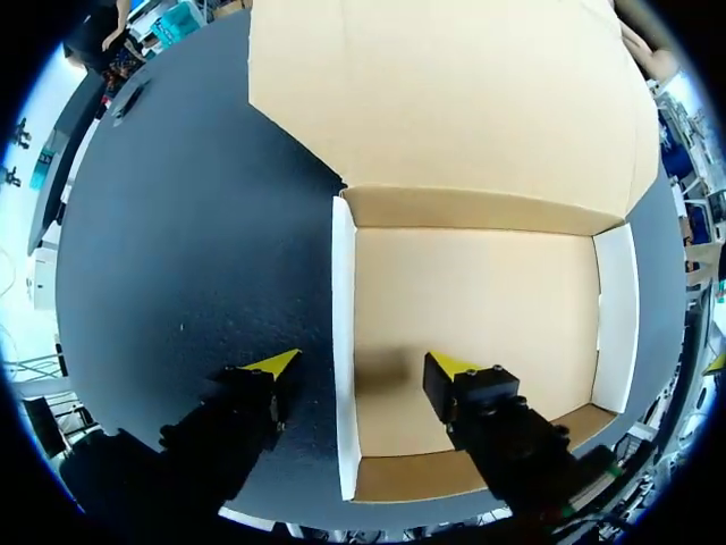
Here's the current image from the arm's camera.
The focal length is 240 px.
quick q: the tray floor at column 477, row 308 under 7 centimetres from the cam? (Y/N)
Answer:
N
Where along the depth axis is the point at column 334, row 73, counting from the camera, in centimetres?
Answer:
Its depth is about 6 centimetres.
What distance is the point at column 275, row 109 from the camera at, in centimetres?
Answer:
About 7 centimetres from the camera.
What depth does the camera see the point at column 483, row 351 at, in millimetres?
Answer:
Estimated at 116 millimetres.
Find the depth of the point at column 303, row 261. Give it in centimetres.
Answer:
Approximately 13 centimetres.
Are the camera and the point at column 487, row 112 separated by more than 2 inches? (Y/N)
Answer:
Y
